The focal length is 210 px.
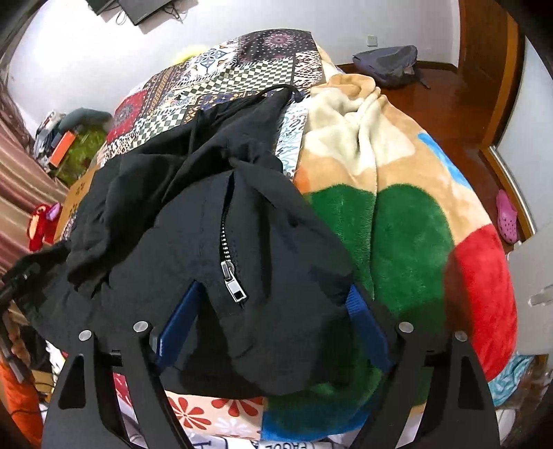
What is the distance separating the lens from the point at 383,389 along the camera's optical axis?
44 millimetres

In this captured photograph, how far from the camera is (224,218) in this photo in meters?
0.125

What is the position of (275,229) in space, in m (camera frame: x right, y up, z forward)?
(0.003, 0.000, 0.120)

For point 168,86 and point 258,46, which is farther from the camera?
point 168,86

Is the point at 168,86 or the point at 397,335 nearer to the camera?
the point at 397,335

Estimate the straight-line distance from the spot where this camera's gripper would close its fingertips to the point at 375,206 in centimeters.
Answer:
9.5

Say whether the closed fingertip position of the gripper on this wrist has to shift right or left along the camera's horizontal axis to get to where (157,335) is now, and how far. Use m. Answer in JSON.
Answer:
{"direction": "left", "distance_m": 0.041}

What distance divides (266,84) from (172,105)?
222mm

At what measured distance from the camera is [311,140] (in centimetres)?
17.9

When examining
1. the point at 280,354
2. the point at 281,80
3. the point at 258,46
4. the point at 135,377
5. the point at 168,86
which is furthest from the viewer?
the point at 168,86

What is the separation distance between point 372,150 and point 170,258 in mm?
194

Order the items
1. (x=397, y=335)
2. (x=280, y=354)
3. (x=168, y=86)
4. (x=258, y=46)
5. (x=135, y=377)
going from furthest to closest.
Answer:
1. (x=168, y=86)
2. (x=258, y=46)
3. (x=280, y=354)
4. (x=397, y=335)
5. (x=135, y=377)

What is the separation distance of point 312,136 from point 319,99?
8.6 cm

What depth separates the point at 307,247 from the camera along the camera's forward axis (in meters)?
0.110

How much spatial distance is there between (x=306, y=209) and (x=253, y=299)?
5.6 cm

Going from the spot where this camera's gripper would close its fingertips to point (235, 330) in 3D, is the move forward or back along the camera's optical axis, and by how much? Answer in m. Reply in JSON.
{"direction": "back", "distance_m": 0.032}

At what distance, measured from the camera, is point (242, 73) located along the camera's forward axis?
45.2cm

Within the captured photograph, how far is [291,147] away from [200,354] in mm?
169

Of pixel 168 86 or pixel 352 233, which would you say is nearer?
pixel 352 233

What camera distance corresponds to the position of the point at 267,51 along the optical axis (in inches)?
18.79

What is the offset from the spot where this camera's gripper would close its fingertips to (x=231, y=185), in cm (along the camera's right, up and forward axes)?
(-2.6, 6.5, 0.7)

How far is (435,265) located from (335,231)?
0.073m

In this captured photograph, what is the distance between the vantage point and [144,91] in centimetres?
55.3

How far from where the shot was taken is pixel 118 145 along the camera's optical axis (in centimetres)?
51.2

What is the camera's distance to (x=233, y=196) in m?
0.131

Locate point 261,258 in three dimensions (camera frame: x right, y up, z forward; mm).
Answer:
(-4, -16, 110)

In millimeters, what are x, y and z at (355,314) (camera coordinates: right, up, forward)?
(40, -40, 87)
